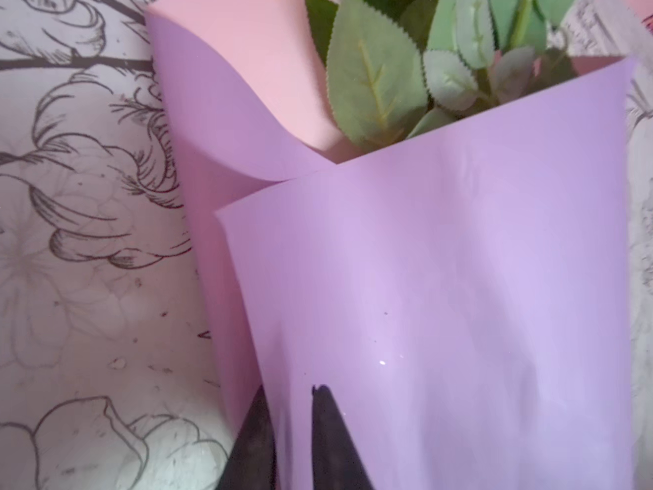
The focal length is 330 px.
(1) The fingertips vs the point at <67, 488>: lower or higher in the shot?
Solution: higher
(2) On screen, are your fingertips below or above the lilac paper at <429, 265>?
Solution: below
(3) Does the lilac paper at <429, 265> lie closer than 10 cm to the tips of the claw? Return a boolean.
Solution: true
